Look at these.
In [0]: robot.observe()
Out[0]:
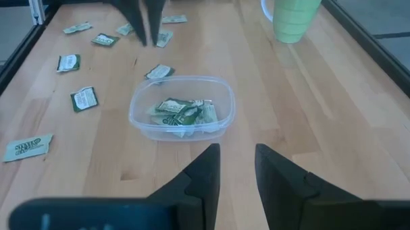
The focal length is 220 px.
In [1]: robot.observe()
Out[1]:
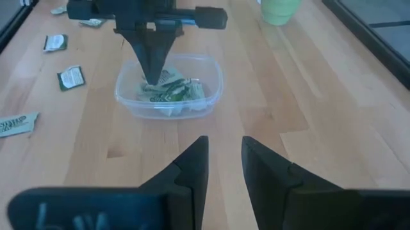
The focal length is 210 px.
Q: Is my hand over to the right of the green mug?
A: No.
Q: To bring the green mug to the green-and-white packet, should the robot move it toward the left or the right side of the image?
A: left
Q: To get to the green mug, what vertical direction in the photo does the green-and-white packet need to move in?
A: up
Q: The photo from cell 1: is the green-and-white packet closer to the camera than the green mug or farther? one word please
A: closer
